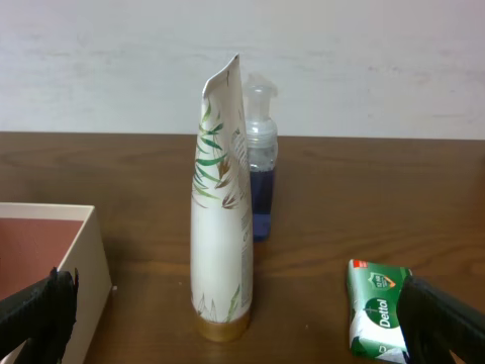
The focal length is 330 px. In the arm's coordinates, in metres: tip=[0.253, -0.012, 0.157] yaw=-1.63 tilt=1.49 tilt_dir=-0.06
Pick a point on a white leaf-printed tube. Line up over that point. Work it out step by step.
White leaf-printed tube: at (221, 207)
Where the gripper would land: below the image
Gap right in the image ~ -0.009 m
Gap up in the image ~ 0.102 m
Image right, in the arm's axes = (cos(yaw), sin(yaw)) = (cos(-1.63), sin(-1.63)) = (-0.059, -0.998)
Image up, in the arm's axes = (-sin(yaw), cos(yaw)) = (0.998, -0.059)
Move = gap right * image right + gap up * image up = -0.009 * (-0.059, -0.998) + 0.102 * (0.998, -0.059) = (0.102, 0.003) m
New position = tip + move = (0.253, -0.012) + (0.102, 0.003) = (0.355, -0.009) m
Length of the move = sqrt(0.102**2 + 0.003**2) = 0.102 m
Lined up before the move (within 0.02 m)? 0.102 >= 0.02, so no
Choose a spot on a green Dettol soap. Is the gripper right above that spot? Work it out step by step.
Green Dettol soap: at (374, 282)
Where the gripper would land: below the image
Gap right in the image ~ 0.121 m
Gap up in the image ~ 0.141 m
Image right, in the arm's axes = (cos(yaw), sin(yaw)) = (cos(-1.63), sin(-1.63)) = (-0.059, -0.998)
Image up, in the arm's axes = (-sin(yaw), cos(yaw)) = (0.998, -0.059)
Move = gap right * image right + gap up * image up = 0.121 * (-0.059, -0.998) + 0.141 * (0.998, -0.059) = (0.134, -0.129) m
New position = tip + move = (0.253, -0.012) + (0.134, -0.129) = (0.387, -0.141) m
Length of the move = sqrt(0.134**2 + (-0.129)**2) = 0.186 m
Lined up (within 0.02 m)? 0.186 >= 0.02, so no
